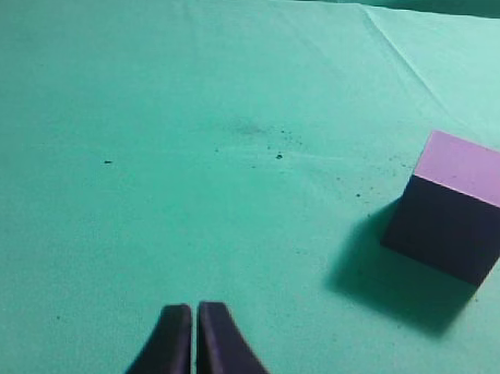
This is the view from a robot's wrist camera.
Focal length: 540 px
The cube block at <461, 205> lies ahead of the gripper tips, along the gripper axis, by 185 mm.
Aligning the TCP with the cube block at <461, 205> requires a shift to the right.
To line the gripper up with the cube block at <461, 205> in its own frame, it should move 151 mm to the right and 38 mm down.
